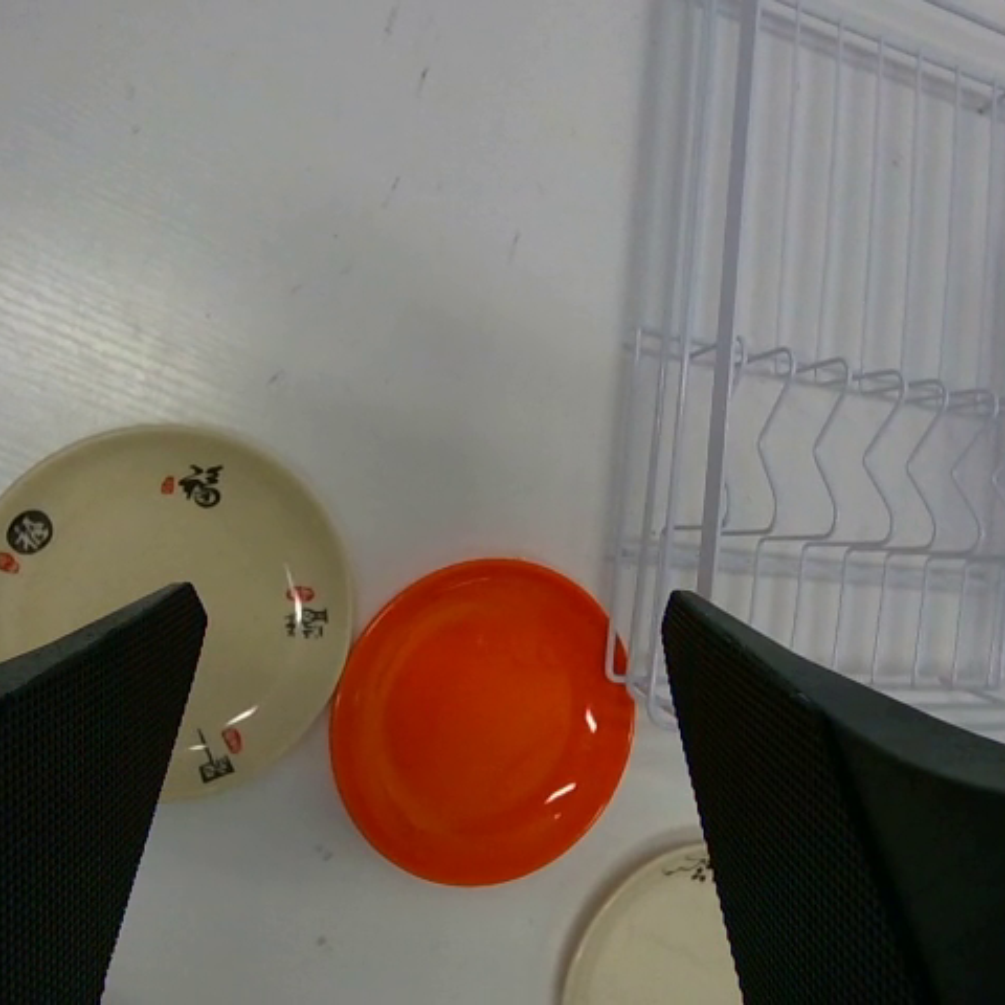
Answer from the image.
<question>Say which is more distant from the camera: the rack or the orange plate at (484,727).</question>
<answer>The rack.</answer>
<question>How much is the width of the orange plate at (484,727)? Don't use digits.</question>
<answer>One hundred thirty-nine millimetres.</answer>
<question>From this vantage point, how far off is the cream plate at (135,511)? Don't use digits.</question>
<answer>Three hundred thirty-three millimetres.</answer>
